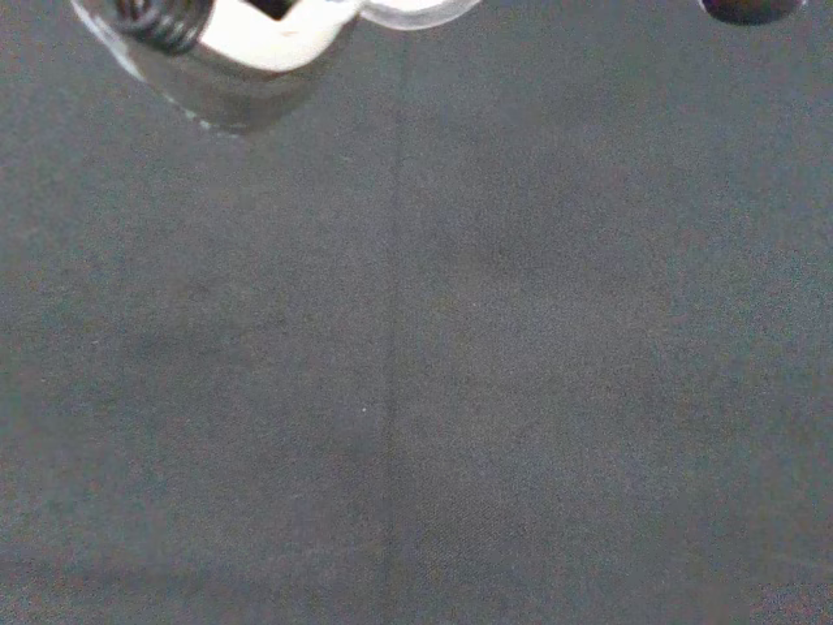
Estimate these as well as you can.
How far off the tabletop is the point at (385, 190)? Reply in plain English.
It's 0.0 cm up.
